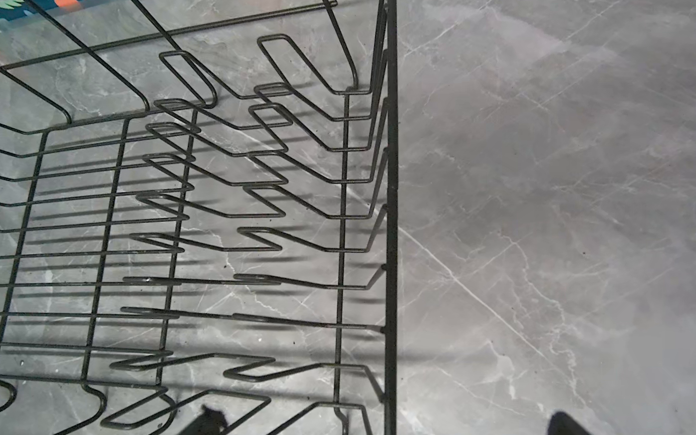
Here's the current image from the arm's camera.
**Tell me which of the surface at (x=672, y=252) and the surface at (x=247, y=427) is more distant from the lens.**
The surface at (x=247, y=427).

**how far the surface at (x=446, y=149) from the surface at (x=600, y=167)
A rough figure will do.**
Approximately 11 cm.

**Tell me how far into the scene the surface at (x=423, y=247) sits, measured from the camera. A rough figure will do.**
Approximately 25 cm.

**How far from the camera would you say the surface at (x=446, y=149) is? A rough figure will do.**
Approximately 27 cm.

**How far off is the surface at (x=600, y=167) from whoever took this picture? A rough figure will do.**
Approximately 23 cm.

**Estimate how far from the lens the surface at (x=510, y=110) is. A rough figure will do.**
Approximately 26 cm.

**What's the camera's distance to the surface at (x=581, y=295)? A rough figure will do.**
Approximately 21 cm.

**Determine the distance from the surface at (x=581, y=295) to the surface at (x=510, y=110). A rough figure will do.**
Approximately 14 cm.

